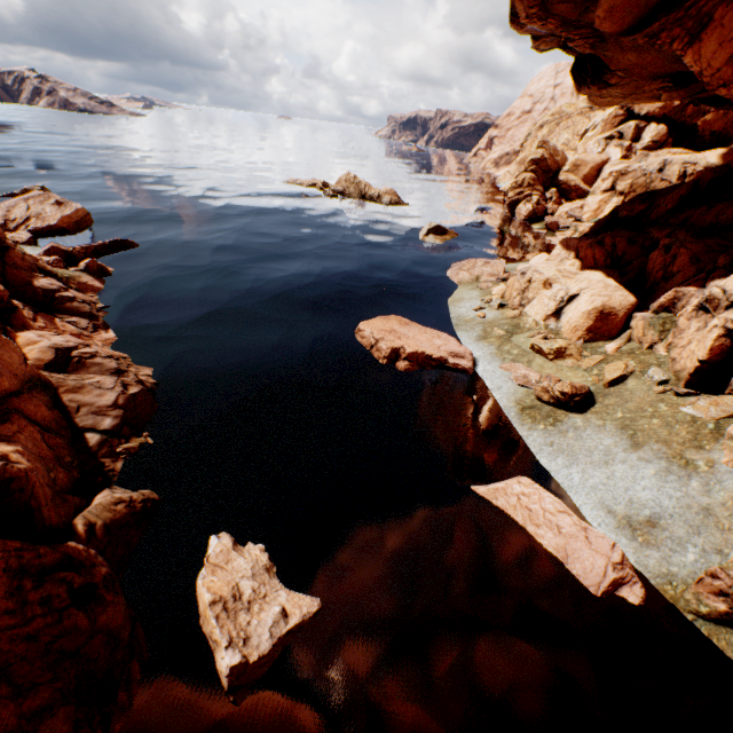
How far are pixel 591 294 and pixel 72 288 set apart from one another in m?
22.2

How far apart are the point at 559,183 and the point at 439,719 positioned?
50463mm

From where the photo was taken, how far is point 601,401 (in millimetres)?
12273

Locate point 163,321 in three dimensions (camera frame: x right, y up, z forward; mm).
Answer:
(-8853, 1970, 15961)

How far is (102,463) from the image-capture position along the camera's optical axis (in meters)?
9.34

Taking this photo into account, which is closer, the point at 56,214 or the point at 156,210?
the point at 56,214

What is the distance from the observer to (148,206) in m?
31.3

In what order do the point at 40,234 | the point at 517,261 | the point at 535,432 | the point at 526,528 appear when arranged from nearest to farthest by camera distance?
1. the point at 526,528
2. the point at 535,432
3. the point at 40,234
4. the point at 517,261

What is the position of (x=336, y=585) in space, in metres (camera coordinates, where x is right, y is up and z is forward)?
(-0.64, -4.63, 7.73)

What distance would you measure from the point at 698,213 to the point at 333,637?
1975cm

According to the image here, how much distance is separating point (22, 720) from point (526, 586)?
28.4 ft

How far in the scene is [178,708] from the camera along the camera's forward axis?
5930 mm

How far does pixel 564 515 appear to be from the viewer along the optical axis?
9109 mm

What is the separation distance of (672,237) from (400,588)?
1739 cm

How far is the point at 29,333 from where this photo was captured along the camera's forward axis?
35.1 feet

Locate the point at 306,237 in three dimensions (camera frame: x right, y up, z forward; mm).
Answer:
(-4717, 10107, 28750)

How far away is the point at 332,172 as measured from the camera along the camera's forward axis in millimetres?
62625

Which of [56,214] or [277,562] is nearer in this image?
[277,562]

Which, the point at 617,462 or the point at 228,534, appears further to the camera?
the point at 617,462

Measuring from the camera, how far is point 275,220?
32188 millimetres

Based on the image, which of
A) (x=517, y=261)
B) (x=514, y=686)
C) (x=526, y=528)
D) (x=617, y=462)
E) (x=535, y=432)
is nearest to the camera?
(x=514, y=686)

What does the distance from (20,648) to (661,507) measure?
1294 cm

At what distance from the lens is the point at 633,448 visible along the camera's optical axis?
10680mm
